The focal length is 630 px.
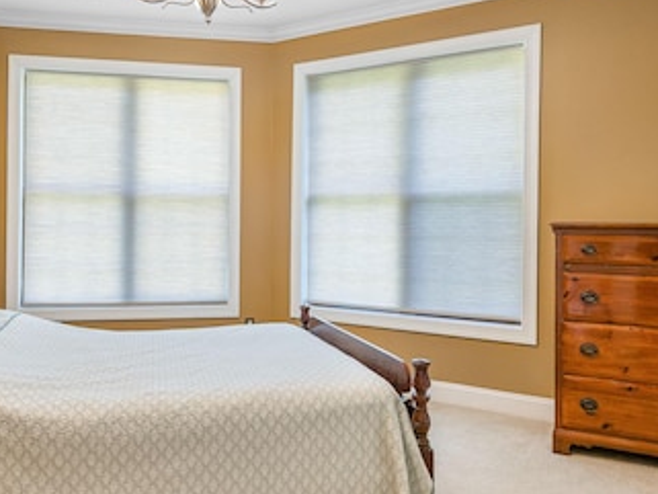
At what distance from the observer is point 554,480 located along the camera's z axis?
124 inches

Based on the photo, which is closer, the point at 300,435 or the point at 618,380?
the point at 300,435

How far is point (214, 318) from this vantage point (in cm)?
471

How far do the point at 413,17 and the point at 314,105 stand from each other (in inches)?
36.7

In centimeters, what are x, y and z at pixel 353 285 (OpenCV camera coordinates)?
(16, 27, 464)

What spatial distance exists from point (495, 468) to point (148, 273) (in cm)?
267

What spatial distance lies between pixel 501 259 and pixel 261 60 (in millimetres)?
2264

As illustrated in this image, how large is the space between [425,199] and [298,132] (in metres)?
1.08

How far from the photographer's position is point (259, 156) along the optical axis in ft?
15.7

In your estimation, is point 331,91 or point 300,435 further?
point 331,91

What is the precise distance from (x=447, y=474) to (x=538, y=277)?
1.41 metres

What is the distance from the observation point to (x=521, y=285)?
406cm

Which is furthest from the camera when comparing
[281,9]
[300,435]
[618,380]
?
[281,9]

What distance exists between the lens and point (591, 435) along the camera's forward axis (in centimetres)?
344

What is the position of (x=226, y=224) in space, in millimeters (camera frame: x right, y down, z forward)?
(-795, -179, 4744)

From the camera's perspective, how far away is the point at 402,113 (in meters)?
4.39

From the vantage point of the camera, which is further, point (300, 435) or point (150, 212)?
point (150, 212)

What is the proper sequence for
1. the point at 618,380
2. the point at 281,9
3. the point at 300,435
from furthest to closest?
the point at 281,9 → the point at 618,380 → the point at 300,435

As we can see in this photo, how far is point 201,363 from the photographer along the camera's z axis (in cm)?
250

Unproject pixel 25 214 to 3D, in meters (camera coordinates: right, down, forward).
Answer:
(-2.18, -0.24, 4.29)

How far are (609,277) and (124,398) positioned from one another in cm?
248

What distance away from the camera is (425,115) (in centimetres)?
432

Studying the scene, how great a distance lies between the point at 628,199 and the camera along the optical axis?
3.74m
